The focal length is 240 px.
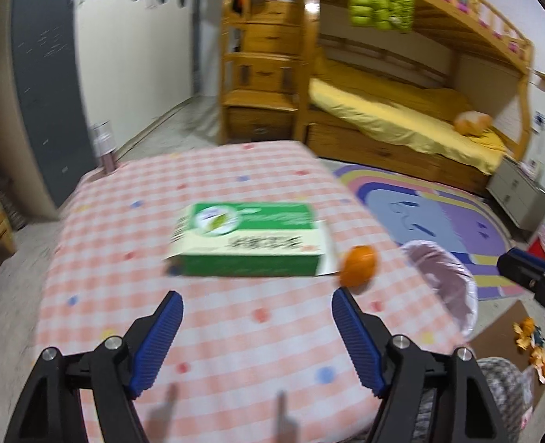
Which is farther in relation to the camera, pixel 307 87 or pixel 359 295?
pixel 307 87

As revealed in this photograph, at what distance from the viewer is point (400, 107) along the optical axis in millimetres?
1572

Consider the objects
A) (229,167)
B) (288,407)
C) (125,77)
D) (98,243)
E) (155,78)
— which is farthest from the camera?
(155,78)

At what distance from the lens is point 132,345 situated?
67 mm

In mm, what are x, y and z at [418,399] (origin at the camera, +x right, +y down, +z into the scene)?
(42, 48, 44)

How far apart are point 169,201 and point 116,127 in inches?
49.20

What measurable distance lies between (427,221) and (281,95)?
1149 millimetres

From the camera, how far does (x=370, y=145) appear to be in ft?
4.264

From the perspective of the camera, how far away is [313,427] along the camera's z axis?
12.9cm

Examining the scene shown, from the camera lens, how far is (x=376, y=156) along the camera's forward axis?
1341 mm

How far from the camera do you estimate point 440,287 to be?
51.2cm

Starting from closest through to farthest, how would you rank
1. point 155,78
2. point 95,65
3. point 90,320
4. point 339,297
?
point 339,297 < point 90,320 < point 95,65 < point 155,78

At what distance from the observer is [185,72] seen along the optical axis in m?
1.900

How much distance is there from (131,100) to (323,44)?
1946 millimetres

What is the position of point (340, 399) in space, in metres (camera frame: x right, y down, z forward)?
(0.056, 0.138, 0.148)

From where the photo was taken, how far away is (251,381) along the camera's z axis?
15.6 centimetres

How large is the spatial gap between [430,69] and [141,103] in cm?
297.6

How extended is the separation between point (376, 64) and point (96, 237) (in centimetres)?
287.4

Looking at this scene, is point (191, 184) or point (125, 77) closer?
point (191, 184)

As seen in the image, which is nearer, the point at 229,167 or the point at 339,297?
the point at 339,297

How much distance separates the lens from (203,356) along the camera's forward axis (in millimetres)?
167

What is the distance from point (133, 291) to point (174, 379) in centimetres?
9.8

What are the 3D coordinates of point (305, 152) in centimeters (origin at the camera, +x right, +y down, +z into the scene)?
(6.8, -13.7, 47.0)
